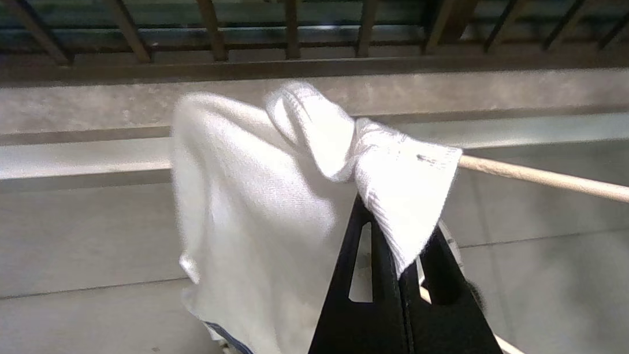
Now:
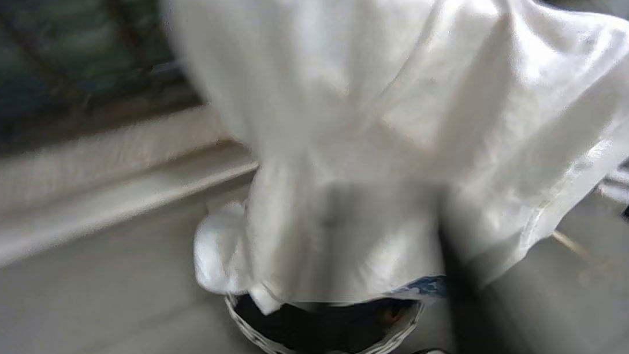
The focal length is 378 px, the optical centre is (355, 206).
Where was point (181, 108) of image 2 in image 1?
[240, 74]
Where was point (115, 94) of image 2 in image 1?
[179, 43]
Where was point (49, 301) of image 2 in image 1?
[72, 227]
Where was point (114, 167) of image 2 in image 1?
[156, 116]
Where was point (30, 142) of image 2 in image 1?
[85, 69]
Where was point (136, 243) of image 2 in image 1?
[167, 197]
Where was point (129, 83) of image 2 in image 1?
[195, 35]
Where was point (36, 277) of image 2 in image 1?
[69, 201]
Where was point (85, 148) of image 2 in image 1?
[136, 90]
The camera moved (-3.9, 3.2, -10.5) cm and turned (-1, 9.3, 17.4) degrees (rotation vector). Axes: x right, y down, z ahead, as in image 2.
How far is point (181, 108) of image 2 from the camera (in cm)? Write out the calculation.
In image 1: (240, 74)
Lens distortion: small
Without the rotation = (240, 74) rotated by (1, -9.3, -17.4) degrees = (130, 110)
Shift in x = 130 - 181 = -51 px
Pixels from centre = 130 - 355 = -225 px
Depth = (focal length · move right - pixels from centre · move ahead) / shift = (378 · (-3.9) - (-225) · (-10.5)) / (-51) = (-1474.2 - 2362.5) / (-51) = -3836.7 / (-51) = 75.2 cm
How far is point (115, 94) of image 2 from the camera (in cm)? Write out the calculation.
In image 1: (179, 43)
Lens distortion: small
Without the rotation = (179, 43) rotated by (1, -9.3, -17.4) degrees = (48, 94)
Shift in x = 48 - 115 = -67 px
Pixels from centre = 48 - 355 = -307 px
Depth = (focal length · move right - pixels from centre · move ahead) / shift = (378 · (-3.9) - (-307) · (-10.5)) / (-67) = (-1474.2 - 3223.5) / (-67) = -4697.7 / (-67) = 70.1 cm
